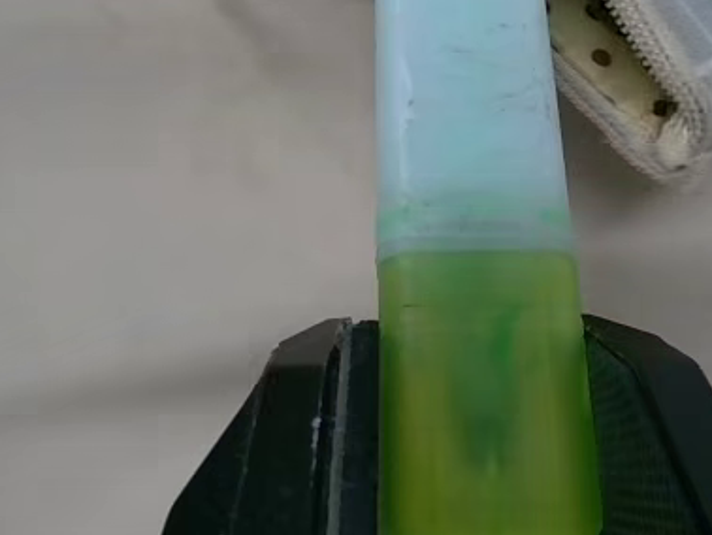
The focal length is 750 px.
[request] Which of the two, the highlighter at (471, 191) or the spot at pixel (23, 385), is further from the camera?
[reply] Comparing the spot at pixel (23, 385) and the highlighter at (471, 191), the more distant object is the spot at pixel (23, 385).
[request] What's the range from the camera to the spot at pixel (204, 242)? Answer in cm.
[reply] The spot at pixel (204, 242) is at a depth of 15.7 centimeters.
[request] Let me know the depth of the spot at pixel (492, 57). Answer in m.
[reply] Looking through the camera, the spot at pixel (492, 57) is about 0.100 meters away.
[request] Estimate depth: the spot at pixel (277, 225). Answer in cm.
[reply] The distance between the lens and the spot at pixel (277, 225) is 16.0 centimeters.
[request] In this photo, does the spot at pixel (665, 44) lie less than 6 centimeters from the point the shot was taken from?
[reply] no
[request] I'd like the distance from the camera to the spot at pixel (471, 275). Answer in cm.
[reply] The z-distance from the camera to the spot at pixel (471, 275) is 8.6 centimeters.
